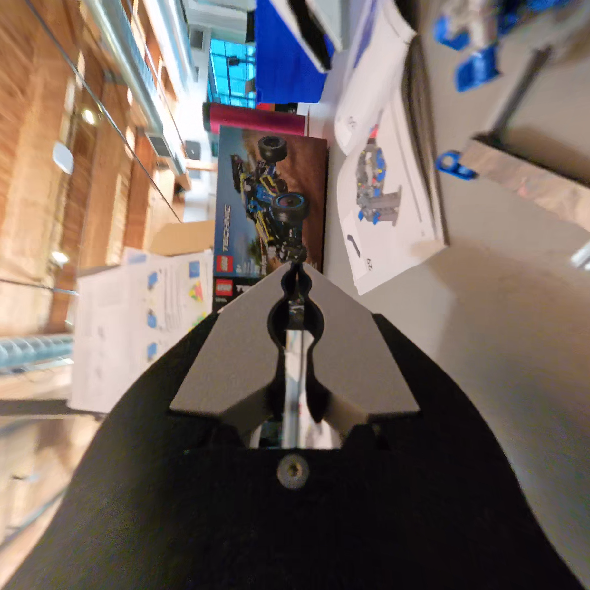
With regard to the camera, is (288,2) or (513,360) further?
(288,2)

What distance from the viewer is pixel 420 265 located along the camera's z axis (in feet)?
0.466

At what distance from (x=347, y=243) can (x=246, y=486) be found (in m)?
0.206

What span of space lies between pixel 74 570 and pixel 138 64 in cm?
531.0

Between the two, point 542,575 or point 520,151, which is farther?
point 520,151

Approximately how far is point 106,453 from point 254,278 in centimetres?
28.2

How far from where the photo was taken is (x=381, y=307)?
183 millimetres

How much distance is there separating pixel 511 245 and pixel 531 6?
65mm

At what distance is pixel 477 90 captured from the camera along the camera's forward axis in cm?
10.8

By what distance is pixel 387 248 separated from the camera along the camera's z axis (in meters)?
0.169

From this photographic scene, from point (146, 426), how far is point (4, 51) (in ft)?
15.240

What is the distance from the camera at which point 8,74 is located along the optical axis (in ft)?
8.845

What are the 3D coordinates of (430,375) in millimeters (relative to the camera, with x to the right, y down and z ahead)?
(39, 23, 74)

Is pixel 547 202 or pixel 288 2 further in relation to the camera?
pixel 288 2

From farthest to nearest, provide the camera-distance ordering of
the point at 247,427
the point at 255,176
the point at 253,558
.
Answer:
the point at 255,176 > the point at 247,427 > the point at 253,558

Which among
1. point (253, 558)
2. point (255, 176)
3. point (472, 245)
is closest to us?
point (253, 558)

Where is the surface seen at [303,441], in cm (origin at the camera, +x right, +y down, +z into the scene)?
(1.2, 21.0, 37.7)

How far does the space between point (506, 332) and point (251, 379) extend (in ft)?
0.295

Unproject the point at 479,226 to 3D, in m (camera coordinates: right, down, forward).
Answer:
(0.075, -0.028, 0.105)

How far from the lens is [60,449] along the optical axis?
370.7 cm

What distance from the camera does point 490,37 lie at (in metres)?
0.069

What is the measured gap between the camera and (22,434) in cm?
310.5

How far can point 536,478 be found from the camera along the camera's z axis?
3.17 inches
